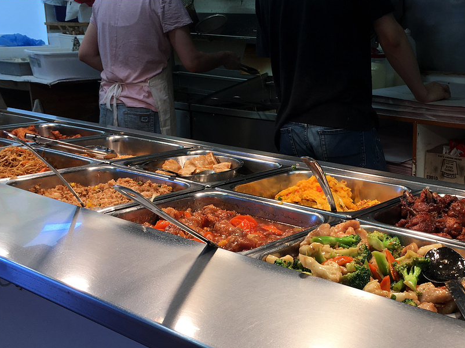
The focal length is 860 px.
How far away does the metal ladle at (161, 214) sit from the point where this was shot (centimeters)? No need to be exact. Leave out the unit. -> 147
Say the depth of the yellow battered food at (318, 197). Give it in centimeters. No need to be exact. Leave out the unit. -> 196
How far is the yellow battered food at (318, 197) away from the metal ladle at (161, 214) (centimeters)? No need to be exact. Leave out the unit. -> 56
